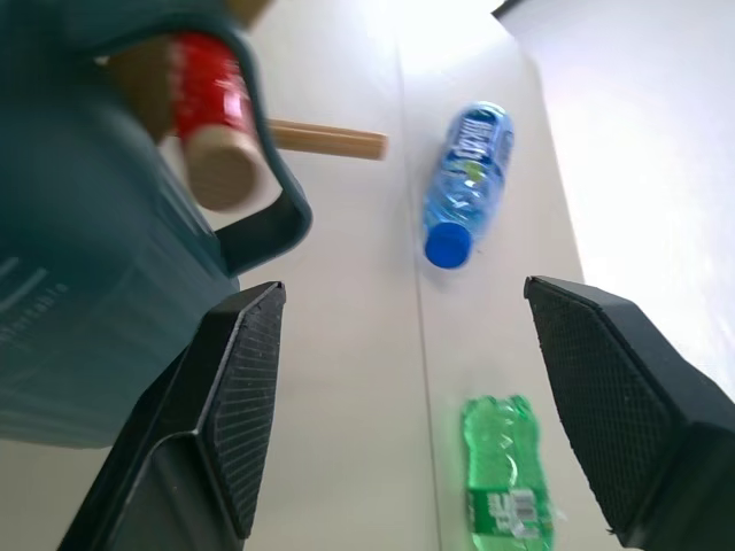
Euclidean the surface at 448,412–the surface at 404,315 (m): 0.089
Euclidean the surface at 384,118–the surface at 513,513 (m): 0.360
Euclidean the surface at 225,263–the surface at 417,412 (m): 0.254
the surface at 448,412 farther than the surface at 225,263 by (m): 0.237
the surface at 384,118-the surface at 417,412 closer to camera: surface at 417,412
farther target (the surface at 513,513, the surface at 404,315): surface at 404,315
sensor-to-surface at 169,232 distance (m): 0.100
